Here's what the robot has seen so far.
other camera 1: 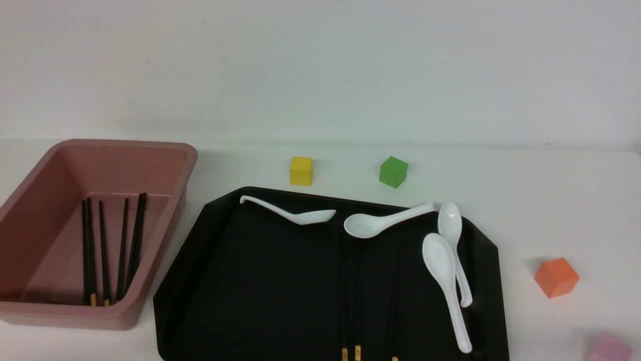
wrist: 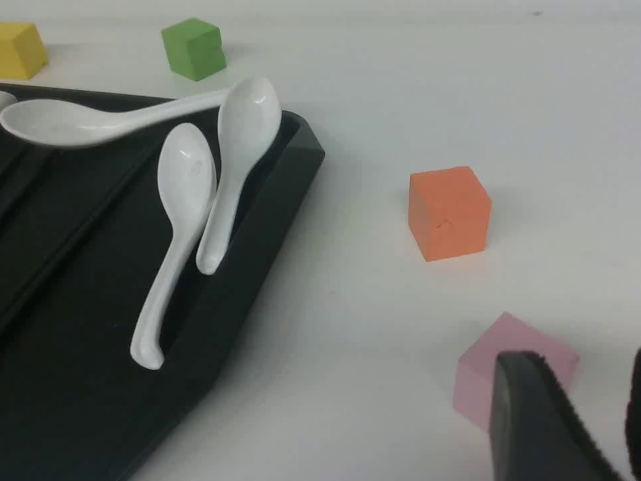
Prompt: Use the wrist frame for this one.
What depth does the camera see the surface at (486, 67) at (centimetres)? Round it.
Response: 47 centimeters.

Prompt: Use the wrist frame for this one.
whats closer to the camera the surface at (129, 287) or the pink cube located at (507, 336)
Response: The pink cube located at (507, 336).

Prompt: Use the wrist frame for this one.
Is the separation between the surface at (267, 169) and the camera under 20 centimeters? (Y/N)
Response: N.

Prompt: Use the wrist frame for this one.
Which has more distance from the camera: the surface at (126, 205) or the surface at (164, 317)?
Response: The surface at (126, 205).

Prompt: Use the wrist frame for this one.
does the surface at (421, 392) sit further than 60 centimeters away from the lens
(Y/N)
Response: N.

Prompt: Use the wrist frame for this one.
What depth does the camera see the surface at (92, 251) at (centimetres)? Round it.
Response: 34 centimeters.

